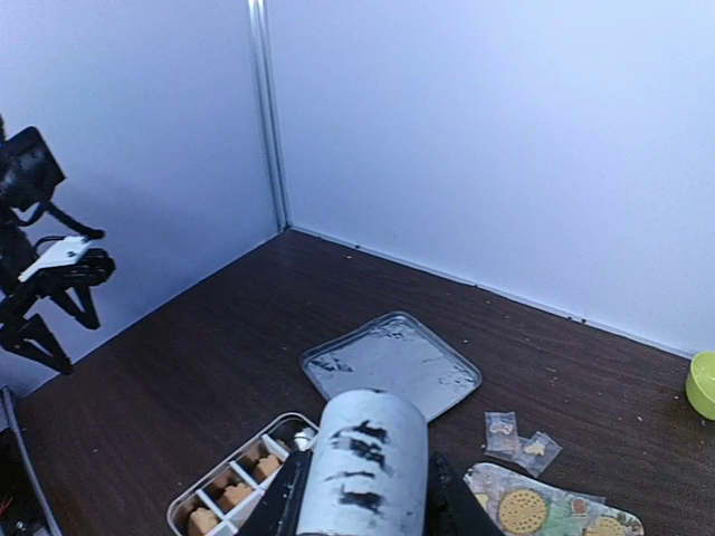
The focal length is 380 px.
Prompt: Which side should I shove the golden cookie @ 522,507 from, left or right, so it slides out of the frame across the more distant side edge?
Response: right

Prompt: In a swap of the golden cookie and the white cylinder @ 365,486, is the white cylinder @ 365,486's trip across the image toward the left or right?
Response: right

